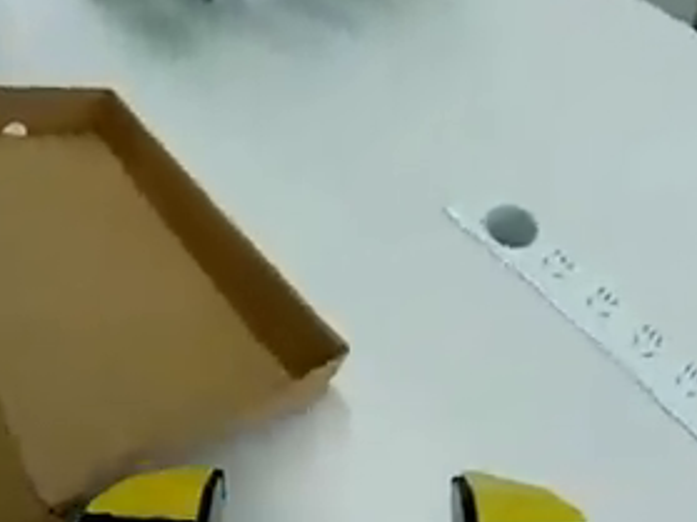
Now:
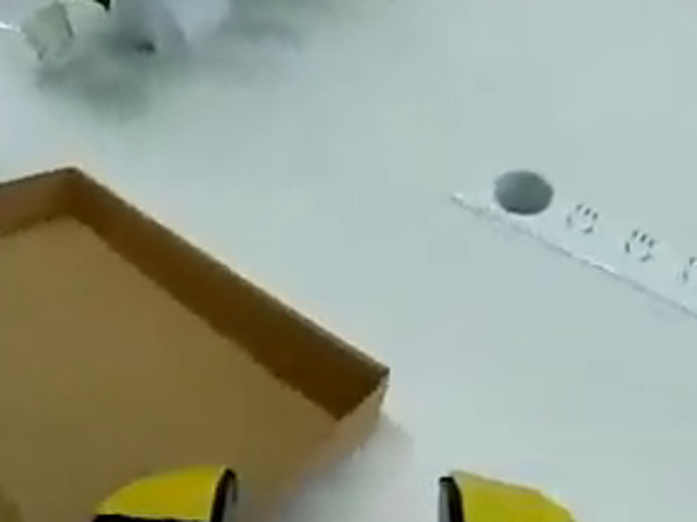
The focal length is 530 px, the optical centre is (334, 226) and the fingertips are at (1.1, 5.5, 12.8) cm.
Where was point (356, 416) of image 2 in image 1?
[307, 381]
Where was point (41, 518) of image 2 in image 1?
[23, 419]
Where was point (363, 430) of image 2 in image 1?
[311, 395]
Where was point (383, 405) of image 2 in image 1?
[333, 378]
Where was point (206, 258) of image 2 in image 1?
[216, 207]
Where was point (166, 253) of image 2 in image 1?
[178, 193]
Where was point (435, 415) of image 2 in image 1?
[381, 398]
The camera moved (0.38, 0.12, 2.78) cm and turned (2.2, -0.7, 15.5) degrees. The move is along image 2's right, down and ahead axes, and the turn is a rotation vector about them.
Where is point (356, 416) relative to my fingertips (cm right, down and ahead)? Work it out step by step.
Same point in image 1: (307, 381)
Lens distortion: too large to triangulate
Estimated depth ≈ 21.3 cm
Right of the camera ≈ 0.9 cm
Down from the camera ≈ 8.0 cm
From the fingertips = (right, down, depth) - fingertips = (0.9, 8.0, 21.3) - (1.1, 5.5, 12.8) = (-0.2, 2.5, 8.5) cm
If I closed now, would that point be between the fingertips? no
